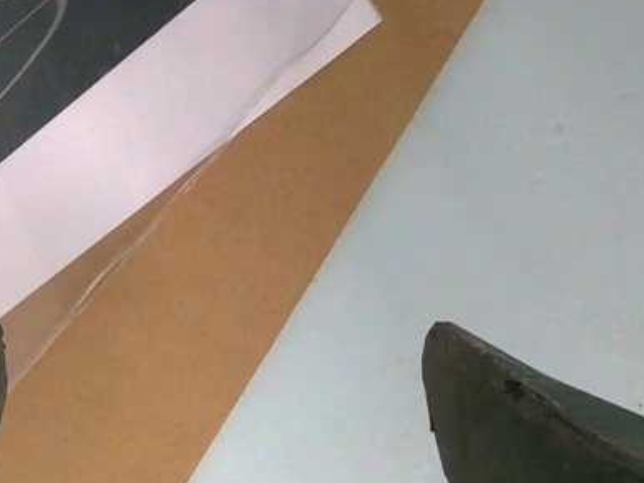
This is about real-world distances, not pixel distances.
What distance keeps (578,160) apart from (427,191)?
1.85 inches

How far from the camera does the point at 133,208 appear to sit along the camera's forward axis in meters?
0.218

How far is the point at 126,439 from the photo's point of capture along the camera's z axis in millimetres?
240

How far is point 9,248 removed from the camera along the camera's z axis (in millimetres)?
216

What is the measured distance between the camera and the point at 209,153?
21.6cm

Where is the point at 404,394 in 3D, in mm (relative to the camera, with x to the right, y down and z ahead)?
(27, 52, 250)

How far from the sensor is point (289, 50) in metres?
0.210

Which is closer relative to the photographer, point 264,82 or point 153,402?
point 264,82

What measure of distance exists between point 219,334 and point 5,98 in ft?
0.328

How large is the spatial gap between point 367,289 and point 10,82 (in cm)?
12.9

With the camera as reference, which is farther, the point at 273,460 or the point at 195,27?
the point at 273,460

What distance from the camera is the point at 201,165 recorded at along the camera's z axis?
8.53 inches

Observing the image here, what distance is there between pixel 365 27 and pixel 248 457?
5.83 inches

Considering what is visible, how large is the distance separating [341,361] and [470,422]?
0.397 ft

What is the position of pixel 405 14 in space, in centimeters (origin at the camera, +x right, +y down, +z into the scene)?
(2.3, -6.6, 21.2)

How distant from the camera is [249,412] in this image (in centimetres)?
24.4

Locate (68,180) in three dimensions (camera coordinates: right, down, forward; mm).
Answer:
(-78, -19, 213)

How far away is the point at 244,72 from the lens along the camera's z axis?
21.0 cm

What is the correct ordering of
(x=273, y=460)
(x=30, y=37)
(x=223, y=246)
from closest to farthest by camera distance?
(x=30, y=37), (x=223, y=246), (x=273, y=460)

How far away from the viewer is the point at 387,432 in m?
0.253

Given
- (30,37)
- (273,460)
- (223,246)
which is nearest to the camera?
(30,37)

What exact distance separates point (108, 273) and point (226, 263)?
3.8 centimetres

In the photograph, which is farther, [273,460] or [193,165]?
[273,460]
